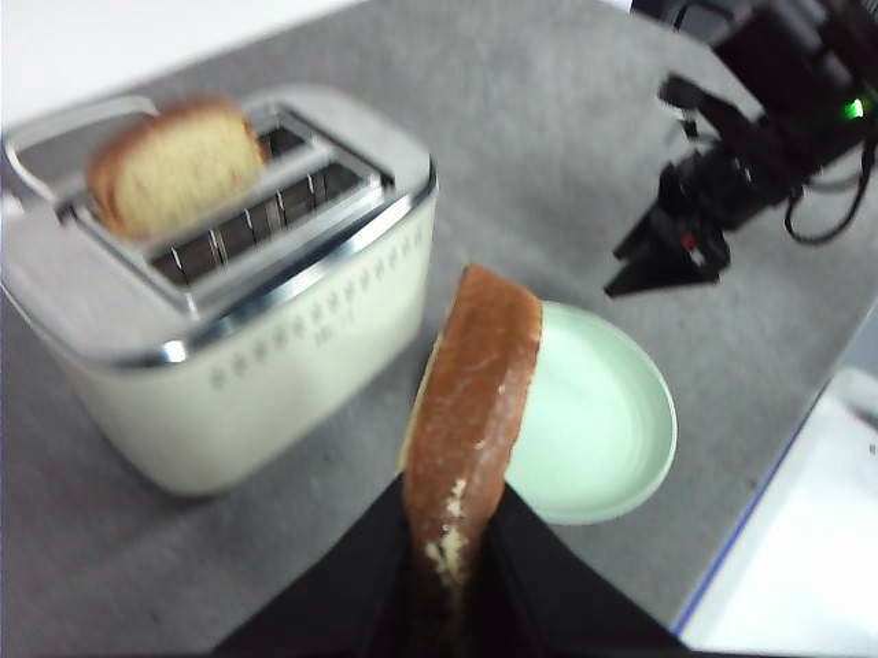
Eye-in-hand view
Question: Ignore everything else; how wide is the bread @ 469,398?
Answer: 1.6 cm

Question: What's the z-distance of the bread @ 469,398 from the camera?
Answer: 9.1 cm

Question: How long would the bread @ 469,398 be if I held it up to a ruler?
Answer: 5.1 cm

